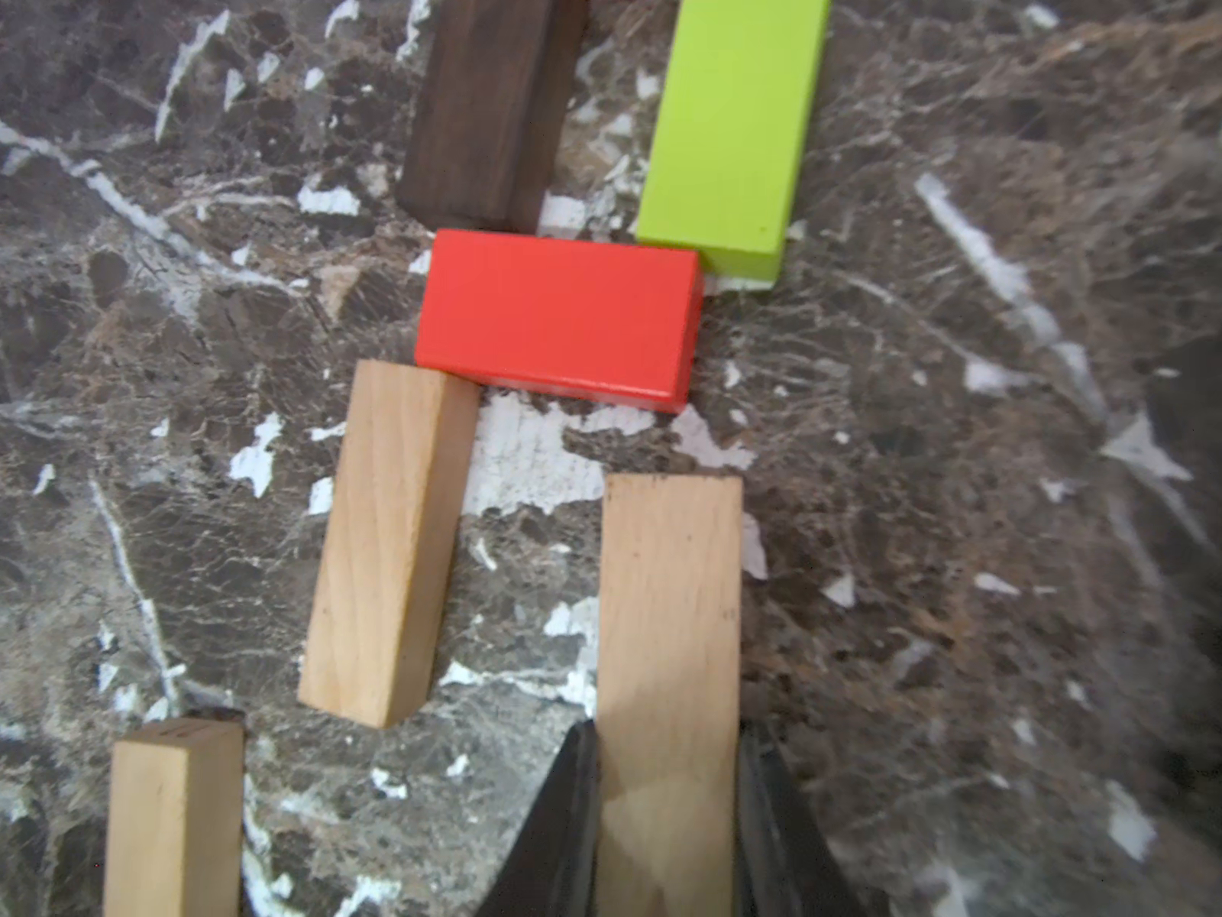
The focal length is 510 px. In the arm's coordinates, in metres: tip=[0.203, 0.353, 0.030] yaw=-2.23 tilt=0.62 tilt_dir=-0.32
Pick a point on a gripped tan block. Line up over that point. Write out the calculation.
Gripped tan block: at (670, 604)
Spot straight below the gripper: (666, 753)
Offset right in the picture ≈ 0.003 m
Offset up in the picture ≈ 0.027 m
Picture right, in the arm's axes = (cos(yaw), sin(yaw)) = (cos(-2.23), sin(-2.23)) = (-0.612, -0.790)
Picture up, in the arm's axes = (-sin(yaw), cos(yaw)) = (0.790, -0.612)
Move = offset right * picture right + offset up * picture up = 0.003 * (-0.612, -0.790) + 0.027 * (0.790, -0.612) = (0.019, -0.019) m
New position = tip + move = (0.203, 0.353) + (0.019, -0.019) = (0.222, 0.334) m
Length of the move = sqrt(0.019^2 + (-0.019)^2) = 0.027 m
Lined up to begin with (within 0.02 m)? 0.027 >= 0.02, so no
